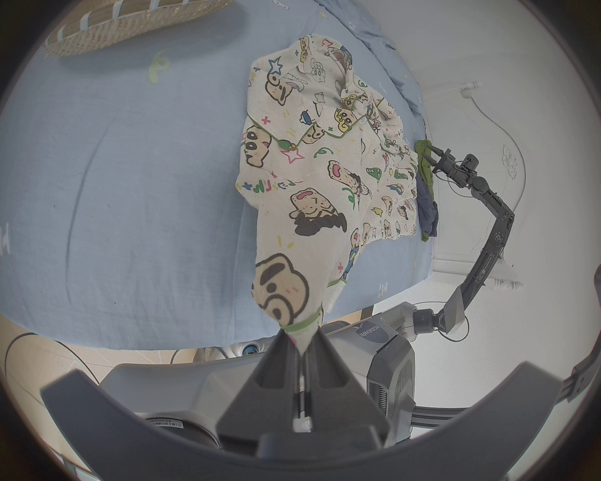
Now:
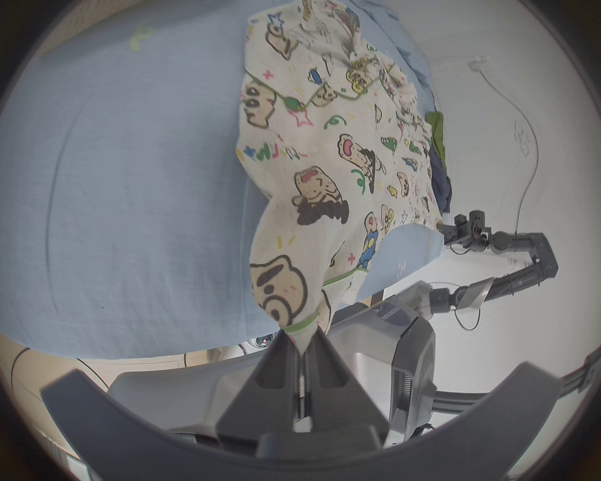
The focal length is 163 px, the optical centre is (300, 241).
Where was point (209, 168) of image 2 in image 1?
[214, 199]
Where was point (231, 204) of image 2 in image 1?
[229, 228]
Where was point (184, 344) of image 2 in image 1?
[180, 341]
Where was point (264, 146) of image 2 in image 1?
[259, 182]
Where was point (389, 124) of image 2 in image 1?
[374, 155]
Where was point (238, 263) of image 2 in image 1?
[232, 276]
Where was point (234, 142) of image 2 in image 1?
[234, 178]
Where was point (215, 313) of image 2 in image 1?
[209, 316]
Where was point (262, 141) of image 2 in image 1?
[257, 179]
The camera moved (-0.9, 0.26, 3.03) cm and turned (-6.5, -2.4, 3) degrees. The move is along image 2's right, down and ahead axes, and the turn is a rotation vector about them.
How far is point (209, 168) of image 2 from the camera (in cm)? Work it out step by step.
Match in image 1: (214, 199)
Lens distortion: too large to triangulate
Depth ≈ 9.8 cm
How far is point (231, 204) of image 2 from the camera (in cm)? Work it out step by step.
Match in image 1: (229, 228)
Lens distortion: small
Corrected for the turn = (229, 228) rotated by (6.5, 2.4, -3) degrees = (235, 213)
Shift in y = 213 − 204 = 9 px, too small to triangulate
Depth ≈ 11.1 cm
